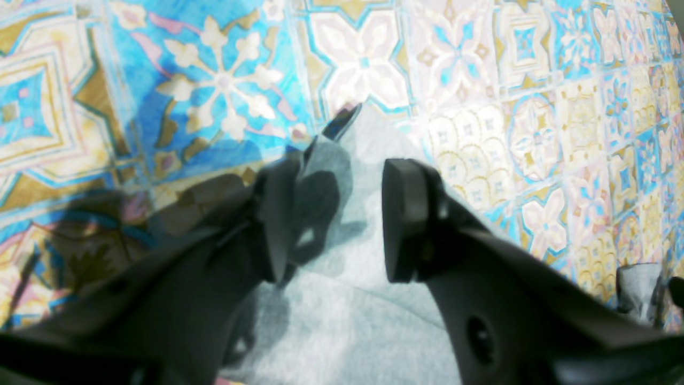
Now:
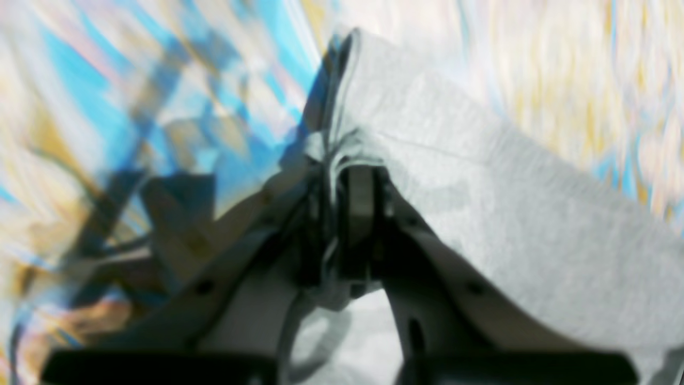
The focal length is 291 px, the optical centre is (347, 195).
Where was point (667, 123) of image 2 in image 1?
[550, 191]
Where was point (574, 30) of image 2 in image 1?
[491, 111]
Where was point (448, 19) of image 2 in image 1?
[406, 82]
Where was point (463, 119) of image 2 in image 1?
[407, 152]
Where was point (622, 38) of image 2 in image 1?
[522, 125]
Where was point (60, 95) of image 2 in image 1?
[119, 60]
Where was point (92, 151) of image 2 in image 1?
[130, 106]
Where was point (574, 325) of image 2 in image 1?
hidden
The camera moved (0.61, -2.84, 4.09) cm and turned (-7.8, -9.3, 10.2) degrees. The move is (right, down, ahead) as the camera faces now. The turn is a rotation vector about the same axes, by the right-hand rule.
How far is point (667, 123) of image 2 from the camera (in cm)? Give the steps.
Match in image 1: (550, 191)
Lens distortion: too large to triangulate
Estimated depth ~ 21.1 cm
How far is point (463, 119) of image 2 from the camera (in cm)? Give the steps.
Match in image 1: (407, 152)
Lens distortion: small
Without the rotation = (407, 152) rotated by (7.8, 9.3, -10.2) degrees = (448, 92)
Shift in y = 92 - 119 = -27 px
Pixels from centre = 92 - 195 = -103 px
Depth = (focal length * move down - pixels from centre * move ahead) / shift = (291 * (-2.84) - (-103) * 4.09) / (-27) = (-826.44 - (-421.27)) / (-27) = -405.17 / (-27) = 15.0 cm
